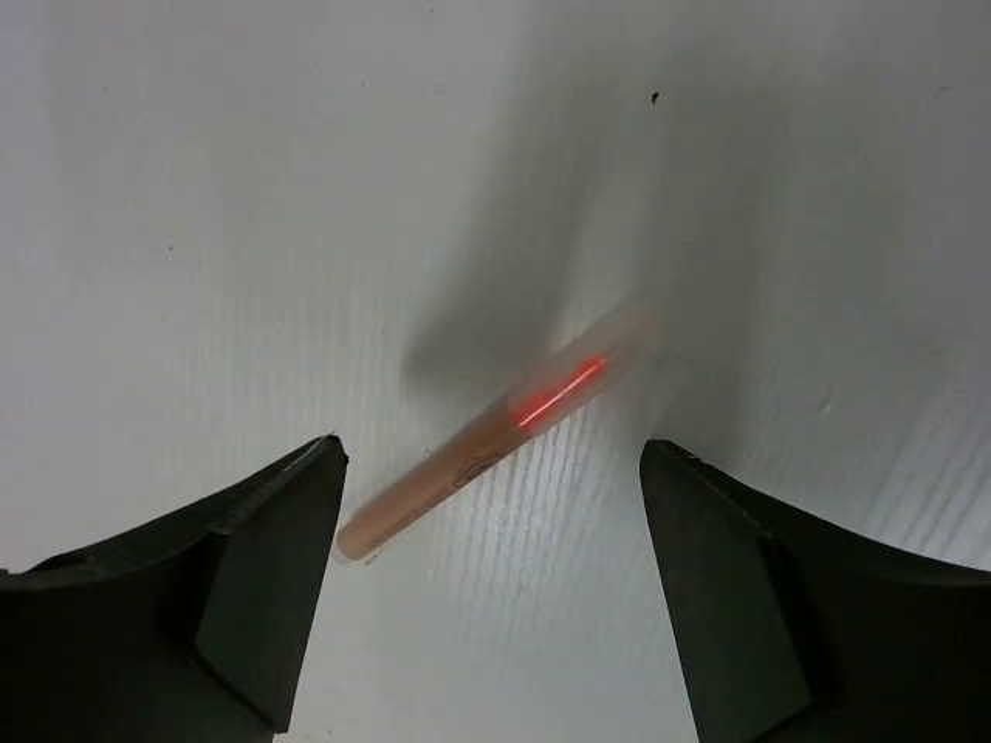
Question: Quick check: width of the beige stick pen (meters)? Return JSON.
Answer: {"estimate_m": 0.013}

